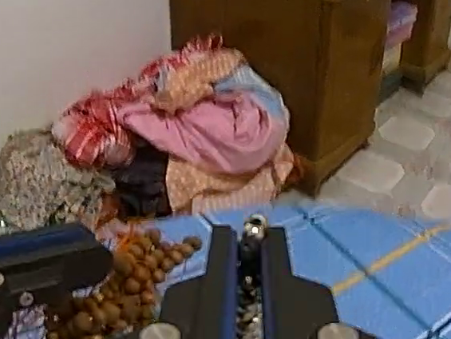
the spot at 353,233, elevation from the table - 0.0 centimeters.
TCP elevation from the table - 21.1 centimeters.
